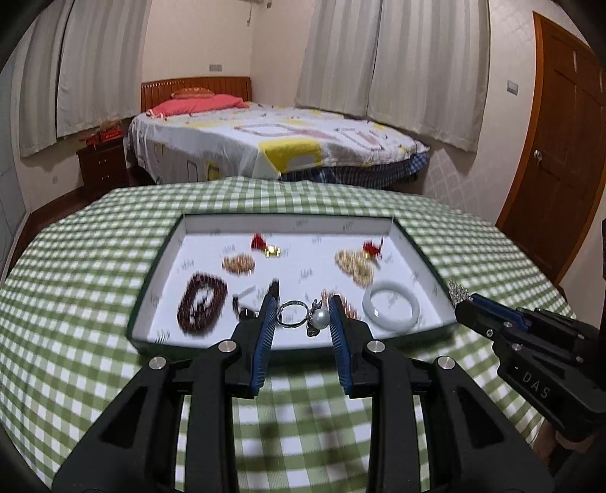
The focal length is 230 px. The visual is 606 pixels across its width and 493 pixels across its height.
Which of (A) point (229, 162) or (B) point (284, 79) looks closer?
(A) point (229, 162)

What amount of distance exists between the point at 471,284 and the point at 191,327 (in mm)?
373

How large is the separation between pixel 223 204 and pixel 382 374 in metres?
0.39

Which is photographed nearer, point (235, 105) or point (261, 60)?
point (235, 105)

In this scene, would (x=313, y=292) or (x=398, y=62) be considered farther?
(x=398, y=62)

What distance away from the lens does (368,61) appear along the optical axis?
1.33 meters

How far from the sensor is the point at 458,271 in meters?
0.31

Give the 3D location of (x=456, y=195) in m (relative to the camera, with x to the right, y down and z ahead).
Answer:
(1.117, -0.356, 1.414)

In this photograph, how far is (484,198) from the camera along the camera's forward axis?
49.39 inches

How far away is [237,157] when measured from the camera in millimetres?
576

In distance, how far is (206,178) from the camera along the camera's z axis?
2.360 feet

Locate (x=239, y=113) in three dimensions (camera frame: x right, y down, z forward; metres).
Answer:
(-0.435, -0.899, 1.377)

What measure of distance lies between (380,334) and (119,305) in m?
0.28

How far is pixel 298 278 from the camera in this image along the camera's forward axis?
26.7 centimetres

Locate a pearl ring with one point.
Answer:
(301, 314)

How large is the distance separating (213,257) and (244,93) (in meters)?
2.79

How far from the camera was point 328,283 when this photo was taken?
0.871 feet

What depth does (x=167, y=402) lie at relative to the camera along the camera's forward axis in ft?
0.16
